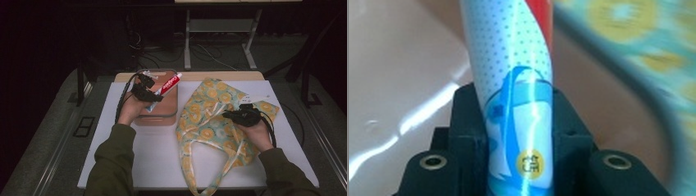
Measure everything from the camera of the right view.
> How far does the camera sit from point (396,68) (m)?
0.225m.
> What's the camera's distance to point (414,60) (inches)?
9.0in.
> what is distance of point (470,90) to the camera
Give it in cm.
10.2cm.
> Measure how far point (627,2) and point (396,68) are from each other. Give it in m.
0.189m.
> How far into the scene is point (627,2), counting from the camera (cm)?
27.4cm.
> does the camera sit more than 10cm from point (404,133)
Yep.
